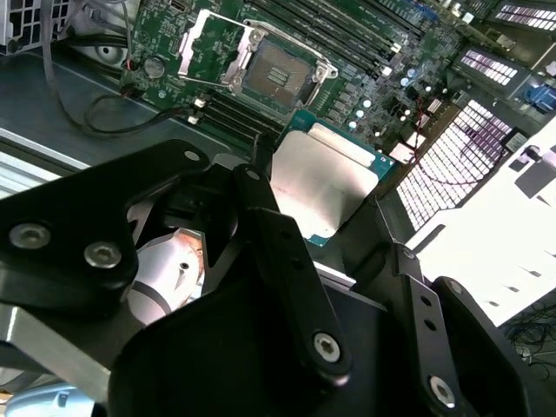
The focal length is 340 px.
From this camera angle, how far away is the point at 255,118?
1.189 ft

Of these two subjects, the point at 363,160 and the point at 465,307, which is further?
the point at 363,160

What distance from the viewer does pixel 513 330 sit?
181.0 cm

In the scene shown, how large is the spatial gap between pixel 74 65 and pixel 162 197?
1.086 ft

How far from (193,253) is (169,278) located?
0.183ft

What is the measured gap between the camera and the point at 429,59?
0.326m

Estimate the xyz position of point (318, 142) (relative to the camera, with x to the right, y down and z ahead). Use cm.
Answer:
(1.7, -2.7, 14.3)

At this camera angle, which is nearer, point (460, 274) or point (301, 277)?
point (301, 277)

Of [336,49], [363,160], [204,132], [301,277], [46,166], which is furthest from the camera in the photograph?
[204,132]

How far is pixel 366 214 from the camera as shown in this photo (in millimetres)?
145

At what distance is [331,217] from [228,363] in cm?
9.8

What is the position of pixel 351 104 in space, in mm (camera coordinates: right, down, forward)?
(76, -105, 351)

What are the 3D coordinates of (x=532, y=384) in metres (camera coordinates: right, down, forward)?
(0.063, 0.044, 0.084)

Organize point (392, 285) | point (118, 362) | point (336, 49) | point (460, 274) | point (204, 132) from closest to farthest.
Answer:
point (118, 362)
point (392, 285)
point (336, 49)
point (204, 132)
point (460, 274)

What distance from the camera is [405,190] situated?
346mm

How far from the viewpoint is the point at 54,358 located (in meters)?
0.062

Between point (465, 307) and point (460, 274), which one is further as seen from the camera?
point (460, 274)

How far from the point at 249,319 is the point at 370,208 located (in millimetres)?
89

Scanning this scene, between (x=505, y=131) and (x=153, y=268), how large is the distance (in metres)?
0.392

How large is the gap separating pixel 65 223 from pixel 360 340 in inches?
2.68

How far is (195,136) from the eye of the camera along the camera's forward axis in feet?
1.187

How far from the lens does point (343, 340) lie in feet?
0.221

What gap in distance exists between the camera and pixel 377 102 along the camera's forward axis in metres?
0.350
